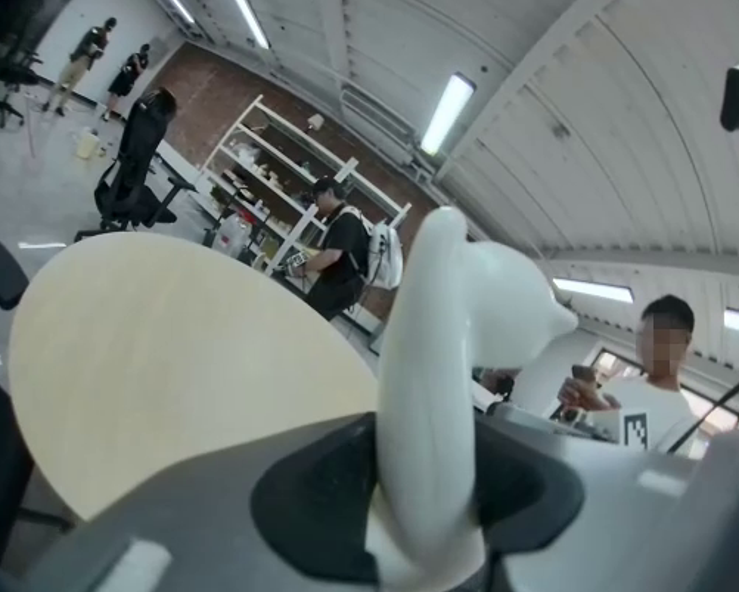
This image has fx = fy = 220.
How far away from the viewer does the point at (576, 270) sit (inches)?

88.2 inches

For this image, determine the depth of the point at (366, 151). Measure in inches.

126.0 inches

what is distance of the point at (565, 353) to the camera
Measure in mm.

2886 millimeters

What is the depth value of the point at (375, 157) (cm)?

322.1 centimeters

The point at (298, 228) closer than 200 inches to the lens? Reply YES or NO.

YES

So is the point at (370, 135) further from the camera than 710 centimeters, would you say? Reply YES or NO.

NO

